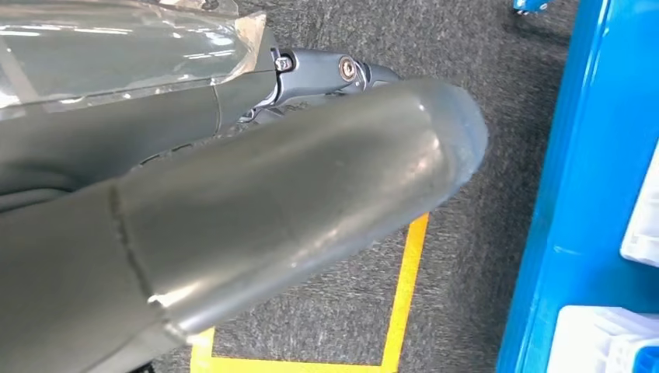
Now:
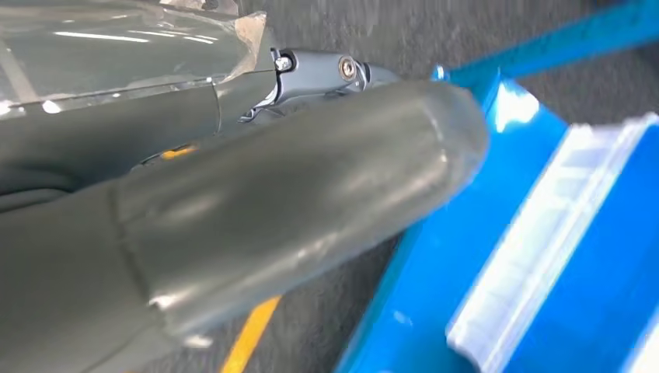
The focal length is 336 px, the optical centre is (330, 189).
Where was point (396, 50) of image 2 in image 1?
out of view
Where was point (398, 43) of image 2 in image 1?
out of view
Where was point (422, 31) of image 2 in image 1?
out of view
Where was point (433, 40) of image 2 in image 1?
out of view
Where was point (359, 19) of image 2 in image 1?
out of view
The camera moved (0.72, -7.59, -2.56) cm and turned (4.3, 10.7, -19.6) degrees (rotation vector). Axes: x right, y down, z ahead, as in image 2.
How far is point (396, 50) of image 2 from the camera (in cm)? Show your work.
Match in image 1: out of view, so can't triangulate
Estimated depth: about 49.9 cm
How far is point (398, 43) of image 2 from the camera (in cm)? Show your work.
Match in image 1: out of view, so can't triangulate
Estimated depth: about 49.8 cm
